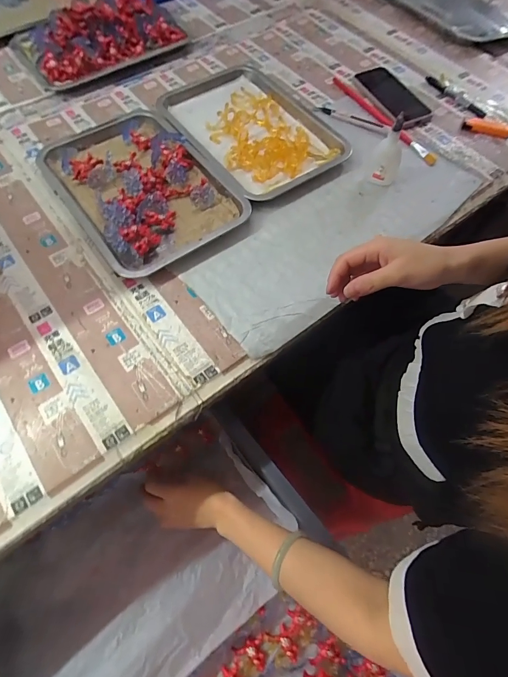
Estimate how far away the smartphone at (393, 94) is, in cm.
63.0
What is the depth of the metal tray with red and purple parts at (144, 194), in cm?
51.3
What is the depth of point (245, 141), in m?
0.571
